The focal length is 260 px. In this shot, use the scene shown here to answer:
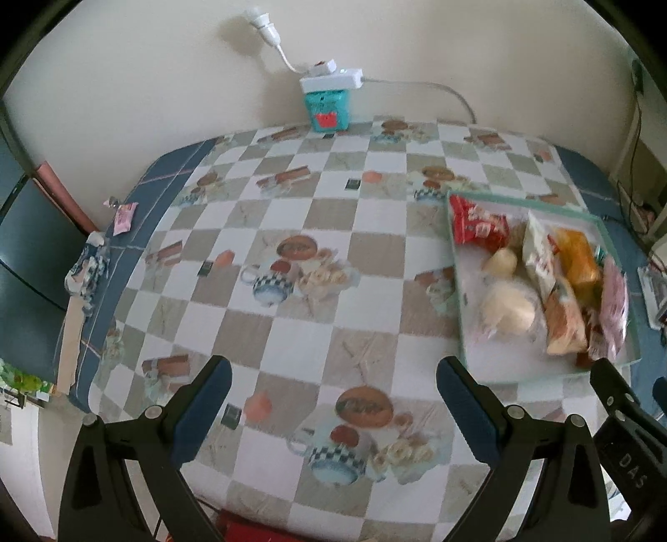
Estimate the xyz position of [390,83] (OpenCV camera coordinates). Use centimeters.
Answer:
(11.7, -40.6, 38.4)

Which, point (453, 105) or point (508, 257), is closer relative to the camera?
point (508, 257)

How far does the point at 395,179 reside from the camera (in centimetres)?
34.7

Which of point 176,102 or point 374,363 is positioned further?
point 176,102

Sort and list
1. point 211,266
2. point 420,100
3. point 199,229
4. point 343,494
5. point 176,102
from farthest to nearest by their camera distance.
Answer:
point 176,102 > point 420,100 > point 199,229 > point 211,266 > point 343,494

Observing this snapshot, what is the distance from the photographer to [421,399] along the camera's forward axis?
0.682ft

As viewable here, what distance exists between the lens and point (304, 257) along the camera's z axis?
305mm

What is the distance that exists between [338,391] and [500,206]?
306mm

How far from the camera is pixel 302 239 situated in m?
0.320

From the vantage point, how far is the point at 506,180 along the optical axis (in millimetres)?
317

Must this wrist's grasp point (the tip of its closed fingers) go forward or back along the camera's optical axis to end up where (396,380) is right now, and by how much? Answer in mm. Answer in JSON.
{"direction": "forward", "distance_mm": 91}

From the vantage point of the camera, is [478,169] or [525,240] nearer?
[525,240]

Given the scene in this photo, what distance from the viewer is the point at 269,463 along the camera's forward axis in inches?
7.70

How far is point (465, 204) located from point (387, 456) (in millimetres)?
277

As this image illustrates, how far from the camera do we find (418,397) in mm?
209

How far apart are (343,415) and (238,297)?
18.0 centimetres

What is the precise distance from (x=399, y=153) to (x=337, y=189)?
0.135m

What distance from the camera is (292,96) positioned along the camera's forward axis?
1.458 feet

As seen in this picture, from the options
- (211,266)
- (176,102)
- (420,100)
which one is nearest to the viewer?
(211,266)

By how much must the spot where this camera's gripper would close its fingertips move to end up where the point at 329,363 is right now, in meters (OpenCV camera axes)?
(-0.002, 0.040, 0.109)

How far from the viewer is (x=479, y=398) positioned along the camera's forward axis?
2.87 inches

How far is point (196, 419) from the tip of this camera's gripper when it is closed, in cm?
7.7

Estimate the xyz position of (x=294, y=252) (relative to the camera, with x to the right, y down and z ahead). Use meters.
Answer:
(-0.047, -0.042, 0.312)

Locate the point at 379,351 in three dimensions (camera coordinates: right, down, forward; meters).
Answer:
(0.045, 0.063, 0.237)

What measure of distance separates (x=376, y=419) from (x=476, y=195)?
11.28 inches

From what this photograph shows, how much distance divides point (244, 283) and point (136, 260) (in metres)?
0.269

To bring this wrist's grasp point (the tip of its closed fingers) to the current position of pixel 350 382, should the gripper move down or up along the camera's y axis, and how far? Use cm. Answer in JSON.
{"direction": "down", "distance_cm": 5.5}
